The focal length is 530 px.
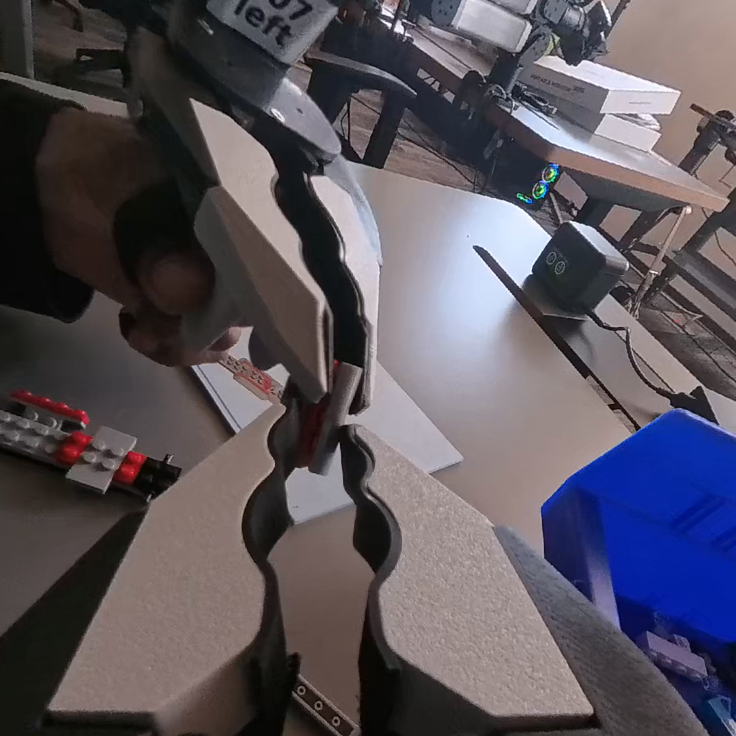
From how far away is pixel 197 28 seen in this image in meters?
0.203

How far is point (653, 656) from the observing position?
0.803 ft

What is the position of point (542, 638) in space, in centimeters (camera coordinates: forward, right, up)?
(7.1, 2.5, -3.9)

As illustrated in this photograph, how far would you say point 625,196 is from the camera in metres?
1.429

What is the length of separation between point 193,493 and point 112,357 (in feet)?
0.675

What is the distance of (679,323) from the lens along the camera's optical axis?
3.590 meters

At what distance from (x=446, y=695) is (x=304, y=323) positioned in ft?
0.335

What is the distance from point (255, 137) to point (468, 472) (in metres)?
0.206

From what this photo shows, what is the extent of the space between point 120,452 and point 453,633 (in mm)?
186

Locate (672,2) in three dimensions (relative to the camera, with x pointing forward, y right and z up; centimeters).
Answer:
(396.4, 187.5, 220.3)

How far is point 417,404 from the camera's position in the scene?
1.128 ft

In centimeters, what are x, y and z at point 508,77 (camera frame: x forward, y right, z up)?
(131.1, 29.4, 60.3)

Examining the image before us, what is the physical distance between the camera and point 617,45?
13.924 feet

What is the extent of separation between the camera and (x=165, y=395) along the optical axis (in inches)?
10.46

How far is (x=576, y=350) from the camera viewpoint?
1.662 feet

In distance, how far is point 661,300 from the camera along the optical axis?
3.856 meters
